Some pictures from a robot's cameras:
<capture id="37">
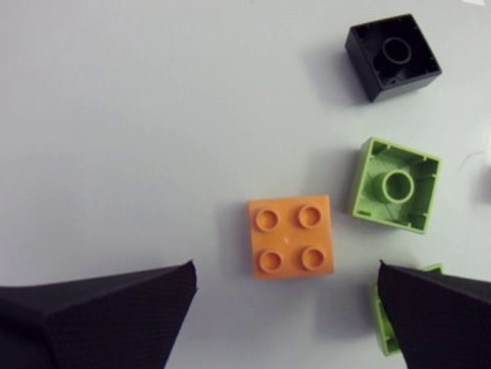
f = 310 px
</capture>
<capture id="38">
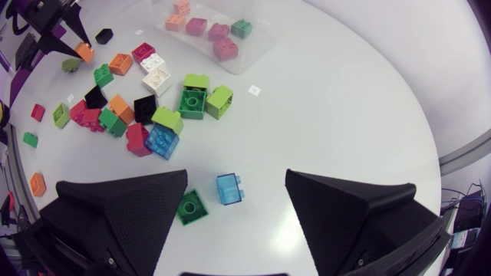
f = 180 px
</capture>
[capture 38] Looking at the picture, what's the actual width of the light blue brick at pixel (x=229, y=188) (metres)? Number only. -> 0.023
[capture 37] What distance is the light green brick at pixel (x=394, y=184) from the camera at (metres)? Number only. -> 0.122
